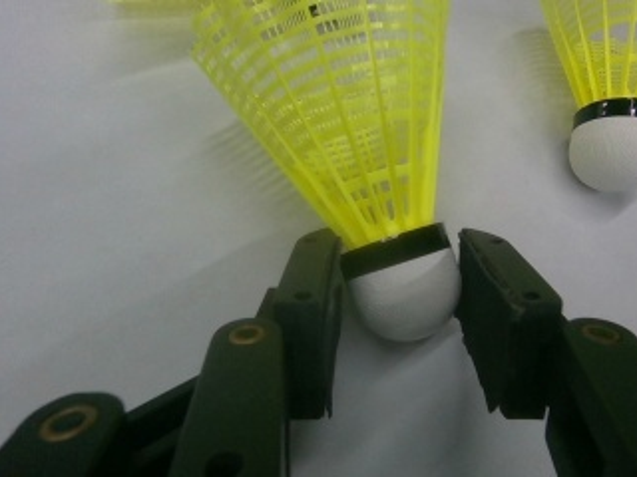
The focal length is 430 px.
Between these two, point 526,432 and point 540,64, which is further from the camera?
point 540,64

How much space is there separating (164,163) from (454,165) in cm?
8.7

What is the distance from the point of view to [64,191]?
116 millimetres

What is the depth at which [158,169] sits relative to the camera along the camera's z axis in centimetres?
12.2

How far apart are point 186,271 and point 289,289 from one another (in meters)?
0.051

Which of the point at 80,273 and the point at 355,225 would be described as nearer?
the point at 355,225

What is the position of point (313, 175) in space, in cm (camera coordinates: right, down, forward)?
(-0.1, -1.2, 8.2)

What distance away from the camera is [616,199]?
136 millimetres

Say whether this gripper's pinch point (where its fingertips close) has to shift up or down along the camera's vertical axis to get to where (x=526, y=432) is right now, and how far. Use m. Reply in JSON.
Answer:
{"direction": "down", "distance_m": 0.041}

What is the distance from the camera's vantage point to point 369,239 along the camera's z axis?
8.2 centimetres

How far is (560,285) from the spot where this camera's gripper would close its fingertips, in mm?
52

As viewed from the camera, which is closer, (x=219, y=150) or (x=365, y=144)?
(x=365, y=144)

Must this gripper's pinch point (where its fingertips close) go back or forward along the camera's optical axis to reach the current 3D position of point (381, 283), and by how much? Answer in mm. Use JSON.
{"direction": "back", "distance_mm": 30}

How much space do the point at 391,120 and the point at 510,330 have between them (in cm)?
4.2

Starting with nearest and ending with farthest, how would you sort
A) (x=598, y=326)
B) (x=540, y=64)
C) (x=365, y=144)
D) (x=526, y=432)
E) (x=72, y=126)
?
(x=598, y=326)
(x=365, y=144)
(x=526, y=432)
(x=72, y=126)
(x=540, y=64)

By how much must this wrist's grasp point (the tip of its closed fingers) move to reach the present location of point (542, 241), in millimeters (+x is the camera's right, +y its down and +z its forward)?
(48, -6, 15)

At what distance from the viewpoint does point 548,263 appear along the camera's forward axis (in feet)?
0.403

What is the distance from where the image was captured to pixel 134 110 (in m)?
0.130

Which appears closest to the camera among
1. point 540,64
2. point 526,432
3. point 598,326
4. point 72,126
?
point 598,326

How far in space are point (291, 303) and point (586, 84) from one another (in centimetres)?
12.6

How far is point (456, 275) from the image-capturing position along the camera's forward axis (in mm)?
84

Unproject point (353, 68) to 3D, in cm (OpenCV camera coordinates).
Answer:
(0.6, -3.1, 7.7)

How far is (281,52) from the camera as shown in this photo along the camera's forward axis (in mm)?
78

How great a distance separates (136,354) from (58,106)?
7.6 centimetres

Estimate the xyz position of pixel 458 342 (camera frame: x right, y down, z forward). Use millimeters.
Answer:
(37, 27, 110)

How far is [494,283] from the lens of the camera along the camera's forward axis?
0.224ft

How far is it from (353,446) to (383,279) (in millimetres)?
43
